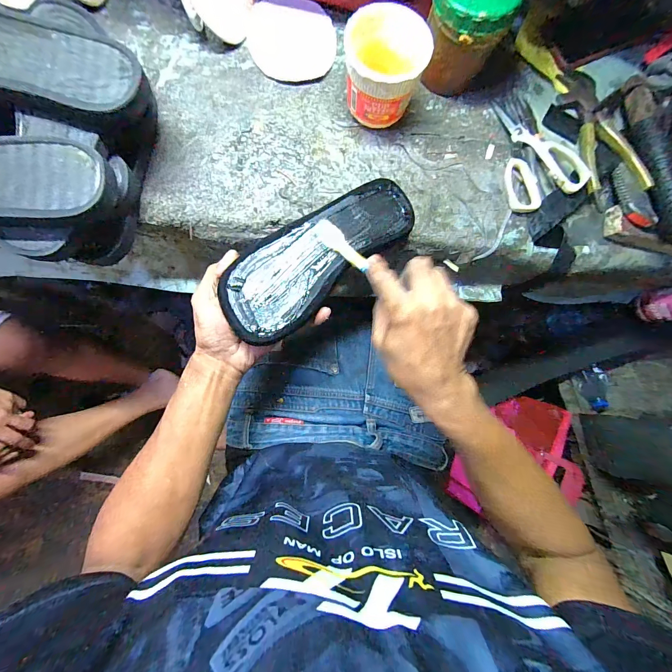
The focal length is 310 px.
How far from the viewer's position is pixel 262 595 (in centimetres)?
20.2

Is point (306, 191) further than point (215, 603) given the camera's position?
Yes

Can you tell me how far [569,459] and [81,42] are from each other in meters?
1.161

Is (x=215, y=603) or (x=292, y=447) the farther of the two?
(x=292, y=447)

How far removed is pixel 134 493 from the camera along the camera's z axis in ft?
1.066

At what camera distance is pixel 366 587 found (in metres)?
0.222

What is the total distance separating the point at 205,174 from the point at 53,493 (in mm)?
1304

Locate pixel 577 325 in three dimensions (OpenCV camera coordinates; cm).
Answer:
(63.4, -2.8, 82.3)

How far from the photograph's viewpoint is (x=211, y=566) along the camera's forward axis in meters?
0.226

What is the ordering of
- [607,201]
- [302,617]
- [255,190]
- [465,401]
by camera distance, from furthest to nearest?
[607,201] > [255,190] > [465,401] > [302,617]

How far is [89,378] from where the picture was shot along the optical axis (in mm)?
705

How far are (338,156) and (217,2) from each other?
215mm

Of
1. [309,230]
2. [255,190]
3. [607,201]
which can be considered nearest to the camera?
[309,230]

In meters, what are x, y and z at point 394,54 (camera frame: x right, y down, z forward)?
(0.063, -0.305, 0.340)

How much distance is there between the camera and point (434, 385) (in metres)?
0.277

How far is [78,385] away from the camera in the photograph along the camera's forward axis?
0.685 m

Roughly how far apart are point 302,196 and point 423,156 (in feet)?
0.565

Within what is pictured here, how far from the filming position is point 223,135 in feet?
1.290

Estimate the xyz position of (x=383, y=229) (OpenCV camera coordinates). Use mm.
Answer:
(54, -123, 362)

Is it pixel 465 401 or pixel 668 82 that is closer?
pixel 465 401

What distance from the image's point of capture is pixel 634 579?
2.034ft

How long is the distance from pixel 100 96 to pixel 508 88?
491mm

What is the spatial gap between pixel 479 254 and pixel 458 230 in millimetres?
46
